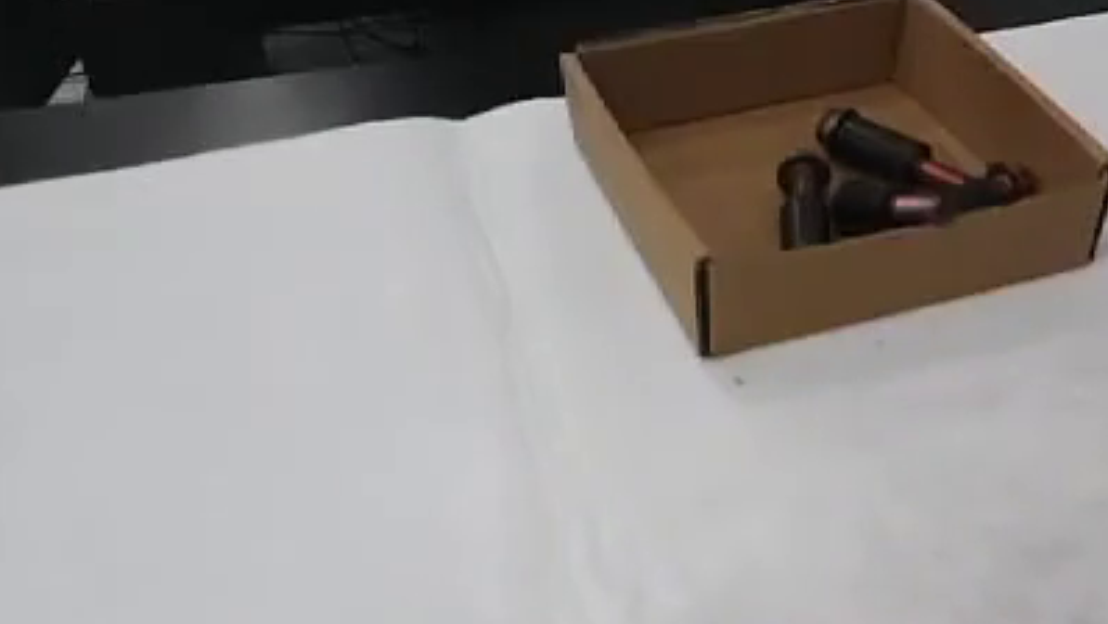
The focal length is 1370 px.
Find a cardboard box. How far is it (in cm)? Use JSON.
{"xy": [689, 115], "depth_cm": 56.0}
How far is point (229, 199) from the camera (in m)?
0.52
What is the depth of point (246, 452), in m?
0.41
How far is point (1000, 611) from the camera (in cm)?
36.2
